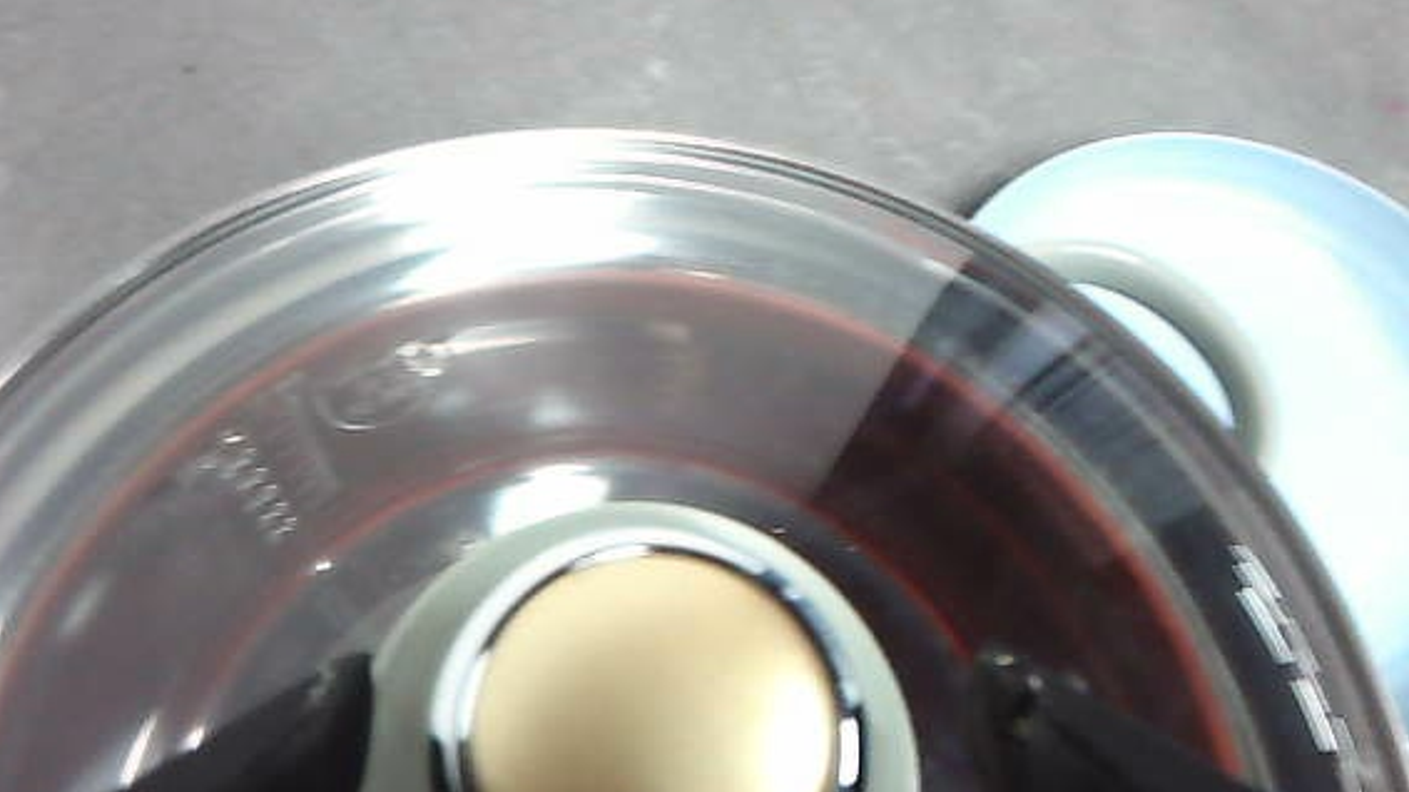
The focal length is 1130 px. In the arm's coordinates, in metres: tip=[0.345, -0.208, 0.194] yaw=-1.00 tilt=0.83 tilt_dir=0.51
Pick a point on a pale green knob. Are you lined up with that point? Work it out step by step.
Pale green knob: at (650, 758)
Going straight down, the gripper lands at: (673, 686)
Offset right in the picture ≈ -0.003 m
Offset up in the picture ≈ -0.011 m
Picture right, in the arm's axes = (cos(yaw), sin(yaw)) = (cos(-1.00), sin(-1.00)) = (0.540, -0.841)
Picture up, in the arm's axes = (-sin(yaw), cos(yaw)) = (0.841, 0.540)
Move = offset right * picture right + offset up * picture up = -0.003 * (0.540, -0.841) + (-0.011) * (0.841, 0.540) = (-0.011, -0.003) m
Goal = tip + move = (0.345, -0.208) + (-0.011, -0.003) = (0.334, -0.211) m
Length of the move = sqrt((-0.011)^2 + (-0.003)^2) = 0.011 m
Lined up (within 0.02 m)? 0.011 < 0.02, so yes
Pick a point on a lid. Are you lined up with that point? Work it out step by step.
Lid: at (606, 334)
Going straight down, the gripper lands at: (673, 686)
Offset right in the picture ≈ -0.009 m
Offset up in the picture ≈ 0.086 m
Picture right, in the arm's axes = (cos(yaw), sin(yaw)) = (cos(-1.00), sin(-1.00)) = (0.540, -0.841)
Picture up, in the arm's axes = (-sin(yaw), cos(yaw)) = (0.841, 0.540)
Move = offset right * picture right + offset up * picture up = -0.009 * (0.540, -0.841) + 0.086 * (0.841, 0.540) = (0.067, 0.054) m
Goal = tip + move = (0.345, -0.208) + (0.067, 0.054) = (0.412, -0.154) m
Length of the move = sqrt(0.067^2 + 0.054^2) = 0.086 m
Lined up (within 0.02 m)? 0.086 >= 0.02, so no
